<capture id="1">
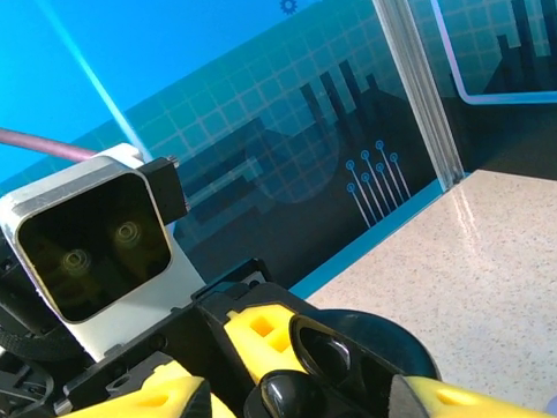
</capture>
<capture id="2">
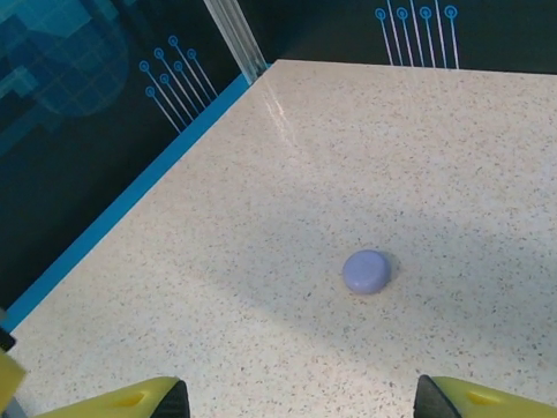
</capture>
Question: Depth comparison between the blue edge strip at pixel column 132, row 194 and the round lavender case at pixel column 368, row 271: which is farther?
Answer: I think the blue edge strip.

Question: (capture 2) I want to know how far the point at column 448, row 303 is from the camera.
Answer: It's 16.5 inches away.

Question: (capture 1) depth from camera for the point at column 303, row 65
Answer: It's roughly 30.9 inches from the lens.

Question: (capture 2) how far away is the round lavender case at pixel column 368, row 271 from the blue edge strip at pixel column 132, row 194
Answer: Close to 19.4 inches.

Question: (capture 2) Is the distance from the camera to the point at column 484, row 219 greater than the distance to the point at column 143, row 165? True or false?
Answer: False

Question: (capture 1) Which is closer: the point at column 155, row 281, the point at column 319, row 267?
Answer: The point at column 155, row 281 sits closer.

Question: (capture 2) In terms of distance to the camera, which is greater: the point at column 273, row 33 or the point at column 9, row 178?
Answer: My answer is the point at column 273, row 33.

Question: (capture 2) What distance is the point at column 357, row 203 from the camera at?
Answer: 21.9 inches, roughly.

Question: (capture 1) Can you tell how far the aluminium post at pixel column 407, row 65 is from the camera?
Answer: About 33.3 inches from the camera.

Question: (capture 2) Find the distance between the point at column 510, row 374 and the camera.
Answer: 14.0 inches or so.

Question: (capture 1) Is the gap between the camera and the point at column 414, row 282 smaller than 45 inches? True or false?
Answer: True

